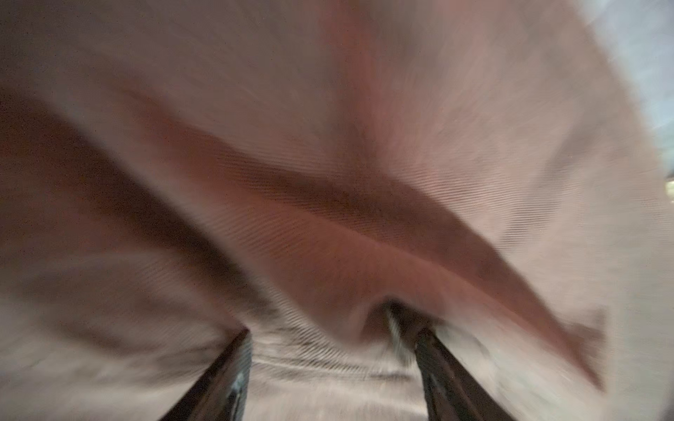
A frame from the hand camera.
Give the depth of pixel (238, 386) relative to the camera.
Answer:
I'd say 3.2 in.
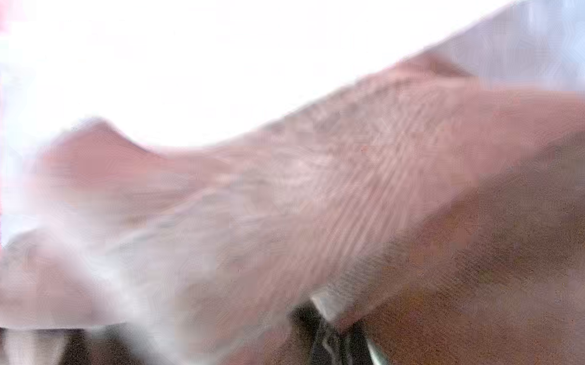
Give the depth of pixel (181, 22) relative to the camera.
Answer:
I'd say 9.7 in.
